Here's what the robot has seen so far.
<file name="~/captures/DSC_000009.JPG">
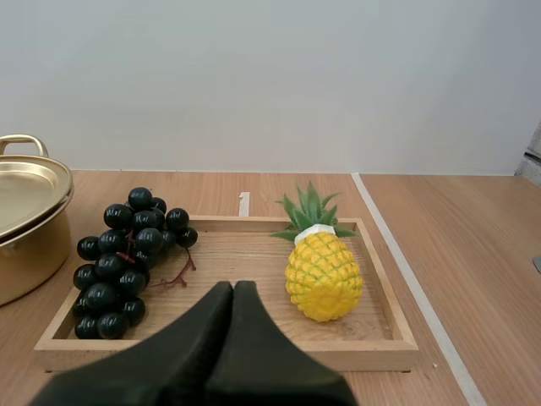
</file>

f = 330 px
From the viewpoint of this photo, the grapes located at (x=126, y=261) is 25.8 centimeters away.
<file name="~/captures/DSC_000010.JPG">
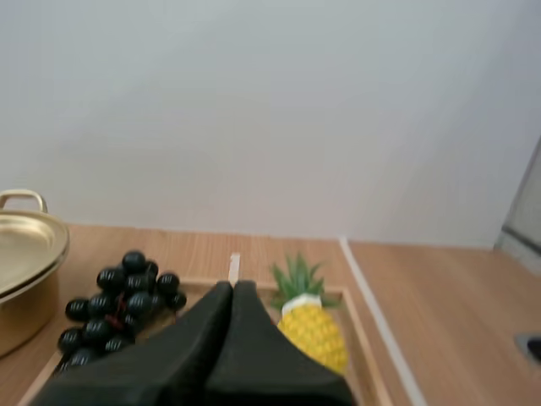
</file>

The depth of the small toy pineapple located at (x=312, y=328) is 25.1 centimeters.
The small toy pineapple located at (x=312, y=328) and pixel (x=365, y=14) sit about 36.5 centimeters from each other.
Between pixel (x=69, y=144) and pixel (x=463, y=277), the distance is 57.8 centimeters.
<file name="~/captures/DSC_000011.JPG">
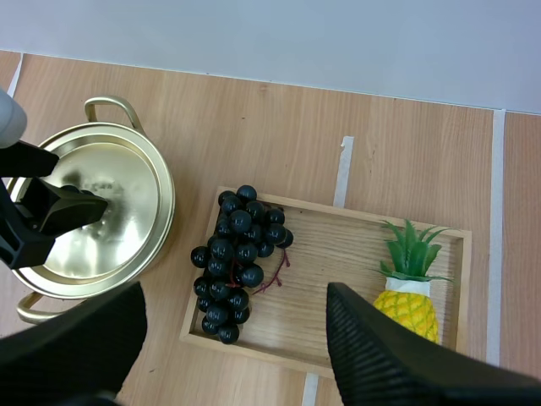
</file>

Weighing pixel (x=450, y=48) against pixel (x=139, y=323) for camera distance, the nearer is pixel (x=139, y=323).
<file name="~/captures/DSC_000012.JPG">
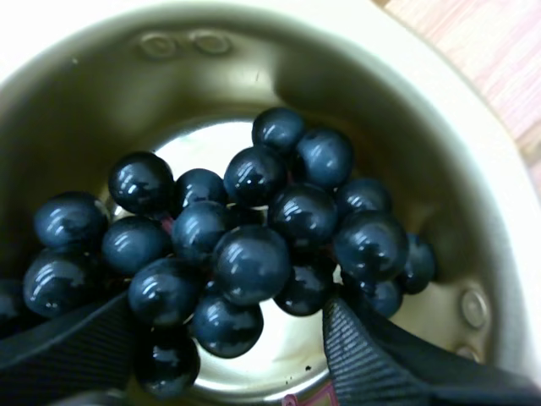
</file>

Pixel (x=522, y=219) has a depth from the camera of 7.3 centimeters.
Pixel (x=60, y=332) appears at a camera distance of 7.3 centimeters.
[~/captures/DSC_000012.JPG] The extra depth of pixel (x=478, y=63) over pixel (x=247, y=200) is 3.3 centimeters.
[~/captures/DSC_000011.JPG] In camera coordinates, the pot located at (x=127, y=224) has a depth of 30.4 centimeters.
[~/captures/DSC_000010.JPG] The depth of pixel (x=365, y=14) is 39.3 centimeters.
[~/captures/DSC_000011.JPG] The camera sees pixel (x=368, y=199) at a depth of 36.3 centimeters.
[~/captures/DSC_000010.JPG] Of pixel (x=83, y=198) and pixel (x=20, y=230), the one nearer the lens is pixel (x=20, y=230).
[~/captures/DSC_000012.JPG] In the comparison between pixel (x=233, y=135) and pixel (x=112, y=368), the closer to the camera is pixel (x=112, y=368).
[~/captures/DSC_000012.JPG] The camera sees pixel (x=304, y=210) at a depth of 9.2 centimeters.
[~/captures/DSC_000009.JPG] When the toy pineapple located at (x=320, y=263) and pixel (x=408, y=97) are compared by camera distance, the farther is pixel (x=408, y=97).
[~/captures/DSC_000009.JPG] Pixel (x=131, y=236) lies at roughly 26.7 centimeters from the camera.
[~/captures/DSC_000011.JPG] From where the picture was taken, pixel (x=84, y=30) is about 38.4 centimeters away.
